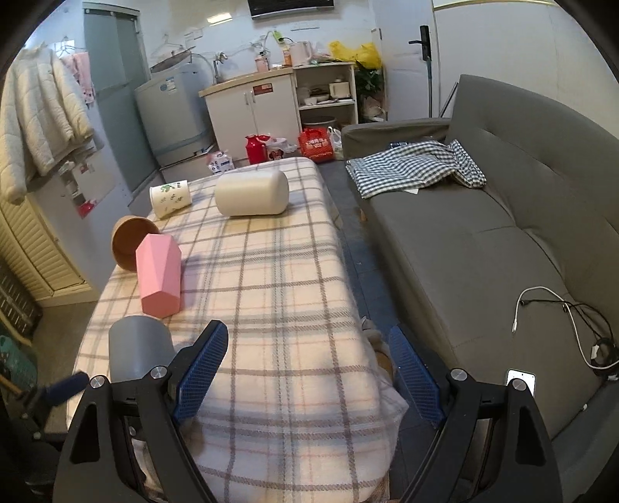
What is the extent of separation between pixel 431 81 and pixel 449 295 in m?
1.102

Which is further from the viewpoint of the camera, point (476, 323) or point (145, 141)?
point (145, 141)

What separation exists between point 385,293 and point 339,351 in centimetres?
66.5

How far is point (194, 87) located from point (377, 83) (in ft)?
5.012

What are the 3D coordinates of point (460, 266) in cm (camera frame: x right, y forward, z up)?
(36.2, 49.2, -1.5)

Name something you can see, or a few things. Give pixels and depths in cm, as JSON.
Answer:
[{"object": "checked cloth", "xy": [418, 163], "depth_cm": 77.9}, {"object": "grey sofa", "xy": [484, 240], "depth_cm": 53.6}]

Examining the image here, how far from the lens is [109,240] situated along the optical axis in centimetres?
107.3

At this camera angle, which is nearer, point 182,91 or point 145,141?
point 182,91

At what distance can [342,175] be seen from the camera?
1565 millimetres

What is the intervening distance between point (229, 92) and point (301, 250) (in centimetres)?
182.0

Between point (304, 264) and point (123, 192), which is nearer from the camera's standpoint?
point (304, 264)

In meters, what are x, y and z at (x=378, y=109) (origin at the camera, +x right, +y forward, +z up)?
(0.643, 1.834, 1.394)

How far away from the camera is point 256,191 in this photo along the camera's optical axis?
32.4 centimetres

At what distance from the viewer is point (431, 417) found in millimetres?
61

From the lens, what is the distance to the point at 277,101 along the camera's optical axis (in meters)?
1.541

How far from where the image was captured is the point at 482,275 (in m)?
0.460

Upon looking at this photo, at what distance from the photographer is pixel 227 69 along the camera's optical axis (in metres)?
1.546

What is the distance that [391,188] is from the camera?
0.747 metres
